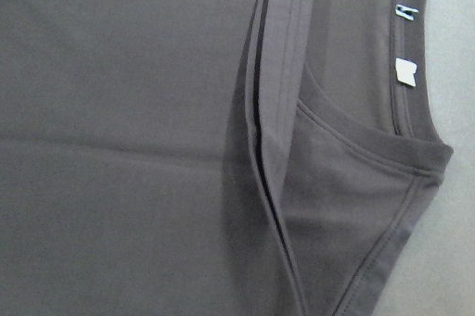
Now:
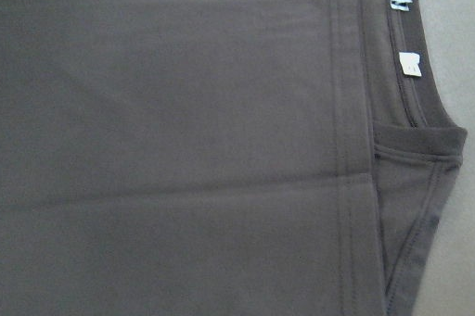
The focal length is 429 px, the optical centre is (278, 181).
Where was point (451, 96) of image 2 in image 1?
[441, 113]
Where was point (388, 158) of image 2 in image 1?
[365, 161]
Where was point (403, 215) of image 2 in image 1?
[372, 224]
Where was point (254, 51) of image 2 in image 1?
[246, 24]
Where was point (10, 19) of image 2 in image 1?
out of view
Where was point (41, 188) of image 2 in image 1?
out of view
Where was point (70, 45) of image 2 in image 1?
out of view
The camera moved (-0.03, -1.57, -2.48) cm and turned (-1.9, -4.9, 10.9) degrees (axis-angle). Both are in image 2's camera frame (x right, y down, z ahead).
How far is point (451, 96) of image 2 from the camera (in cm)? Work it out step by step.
In image 1: (441, 113)
Lens distortion: small
With the camera's turn undone = (441, 113) rotated by (1.9, 4.9, -10.9) degrees = (467, 61)
Disparity in y = 61 - 96 = -35 px
Pixels from centre = 61 - 181 = -120 px
Depth = (focal length · move down - pixels from centre · move ahead) / disparity = (429 · (-1.57) - (-120) · (-2.48)) / (-35) = (-673.53 - 297.6) / (-35) = -971.13 / (-35) = 27.7 cm
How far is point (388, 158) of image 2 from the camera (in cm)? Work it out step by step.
In image 1: (365, 161)
Lens distortion: small
With the camera's turn undone = (365, 161) rotated by (1.9, 4.9, -10.9) degrees = (397, 126)
Disparity in y = 126 - 158 = -32 px
Pixels from centre = 126 - 181 = -55 px
Depth = (focal length · move down - pixels from centre · move ahead) / disparity = (429 · (-1.57) - (-55) · (-2.48)) / (-32) = (-673.53 - 136.4) / (-32) = -809.93 / (-32) = 25.3 cm
